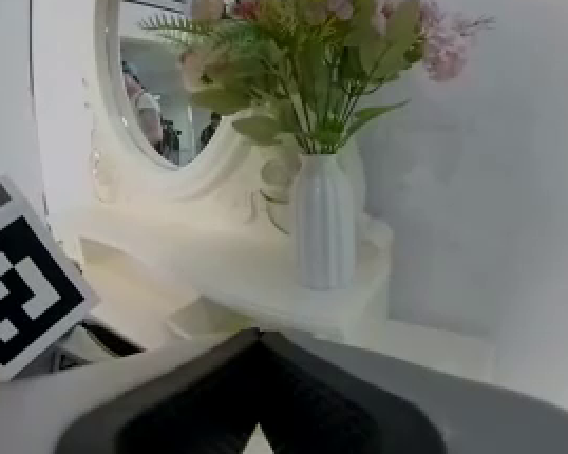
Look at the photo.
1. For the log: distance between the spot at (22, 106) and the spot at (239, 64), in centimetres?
127.8
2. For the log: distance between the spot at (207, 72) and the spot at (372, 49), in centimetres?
13.7
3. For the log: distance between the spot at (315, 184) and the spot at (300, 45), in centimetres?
11.7
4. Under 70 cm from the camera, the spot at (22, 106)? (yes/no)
No.
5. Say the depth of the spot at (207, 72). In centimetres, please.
24.6
